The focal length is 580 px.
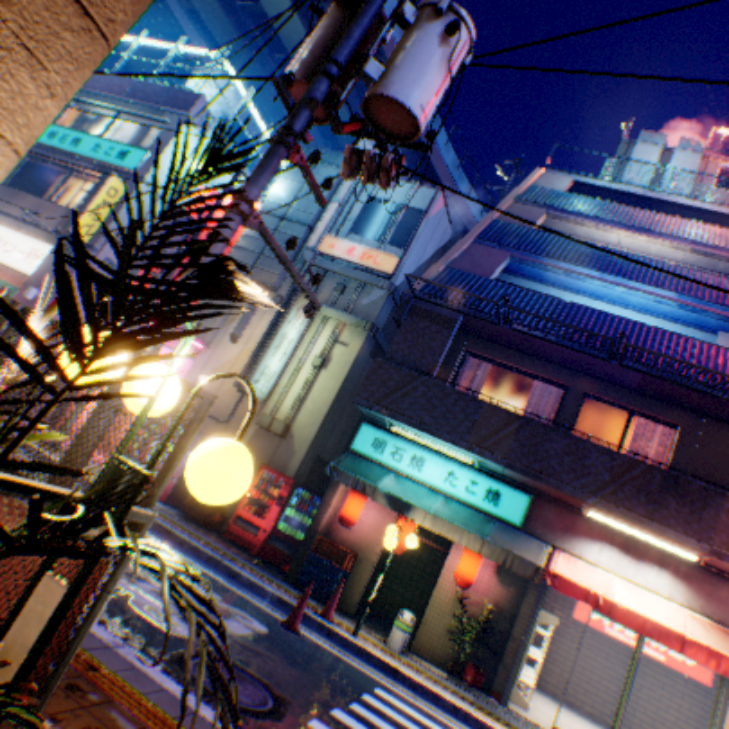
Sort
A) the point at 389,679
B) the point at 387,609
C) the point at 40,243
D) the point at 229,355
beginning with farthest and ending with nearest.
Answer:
the point at 40,243
the point at 229,355
the point at 387,609
the point at 389,679

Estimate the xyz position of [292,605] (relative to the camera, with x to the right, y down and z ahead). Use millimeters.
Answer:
(-1353, 4604, 11694)

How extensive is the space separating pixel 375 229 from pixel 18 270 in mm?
12371

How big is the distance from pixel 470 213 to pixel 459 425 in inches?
1344

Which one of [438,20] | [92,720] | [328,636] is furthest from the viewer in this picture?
[328,636]

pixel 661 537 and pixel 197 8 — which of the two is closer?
pixel 661 537

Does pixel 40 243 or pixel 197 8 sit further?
pixel 197 8

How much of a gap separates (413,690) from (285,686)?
154 inches

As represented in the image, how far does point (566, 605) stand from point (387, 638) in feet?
25.7

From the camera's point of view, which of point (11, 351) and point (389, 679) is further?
point (389, 679)

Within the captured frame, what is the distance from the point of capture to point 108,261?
20.3 metres

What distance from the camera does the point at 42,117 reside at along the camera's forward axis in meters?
2.97

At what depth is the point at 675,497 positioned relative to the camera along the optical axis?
442 inches

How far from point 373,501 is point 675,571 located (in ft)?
22.1

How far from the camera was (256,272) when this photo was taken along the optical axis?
19081mm

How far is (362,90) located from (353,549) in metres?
30.0

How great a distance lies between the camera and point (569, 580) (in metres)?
11.5

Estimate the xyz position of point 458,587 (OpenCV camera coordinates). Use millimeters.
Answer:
(2127, 4902, 13235)

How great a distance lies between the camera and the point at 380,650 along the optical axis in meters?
11.4

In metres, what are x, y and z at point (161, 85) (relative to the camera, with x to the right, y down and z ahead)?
(-7.89, -10.95, 21.98)

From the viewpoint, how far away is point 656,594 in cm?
1163

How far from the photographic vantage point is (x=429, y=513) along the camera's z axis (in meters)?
12.7

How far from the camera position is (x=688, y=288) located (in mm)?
14989
